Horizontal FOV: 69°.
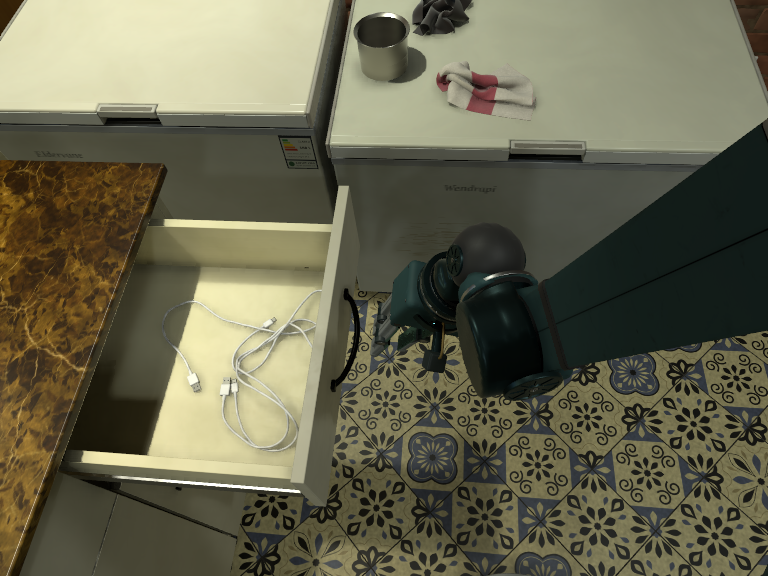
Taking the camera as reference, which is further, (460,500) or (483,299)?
(460,500)

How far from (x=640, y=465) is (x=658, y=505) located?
108 millimetres

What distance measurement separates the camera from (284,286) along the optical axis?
1.01 m

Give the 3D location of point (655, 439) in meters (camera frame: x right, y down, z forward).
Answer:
(0.774, 0.432, 1.585)

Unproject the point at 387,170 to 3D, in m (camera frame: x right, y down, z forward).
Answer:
(0.008, -0.282, 1.334)

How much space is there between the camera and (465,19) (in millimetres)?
1431

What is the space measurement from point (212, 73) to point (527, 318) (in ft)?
3.50

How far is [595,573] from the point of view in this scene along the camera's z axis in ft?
4.68

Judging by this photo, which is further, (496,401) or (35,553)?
(496,401)

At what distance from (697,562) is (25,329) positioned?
1.59m

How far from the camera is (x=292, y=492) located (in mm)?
775

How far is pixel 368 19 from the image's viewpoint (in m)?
1.32

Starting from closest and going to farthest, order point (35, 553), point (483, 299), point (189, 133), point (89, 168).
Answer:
point (483, 299), point (35, 553), point (89, 168), point (189, 133)

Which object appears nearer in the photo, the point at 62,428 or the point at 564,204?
the point at 62,428

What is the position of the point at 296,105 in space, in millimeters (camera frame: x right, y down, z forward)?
(-191, -398, 1213)

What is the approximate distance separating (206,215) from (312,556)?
0.98m

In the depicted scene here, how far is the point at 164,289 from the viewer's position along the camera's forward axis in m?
1.02

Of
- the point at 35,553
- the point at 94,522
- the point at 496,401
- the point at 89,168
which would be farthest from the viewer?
the point at 496,401

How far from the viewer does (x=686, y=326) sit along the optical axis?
28.2cm

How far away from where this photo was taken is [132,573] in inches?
36.78

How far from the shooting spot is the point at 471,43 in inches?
55.02

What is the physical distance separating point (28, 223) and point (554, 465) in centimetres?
138.8

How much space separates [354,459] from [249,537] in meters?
0.35
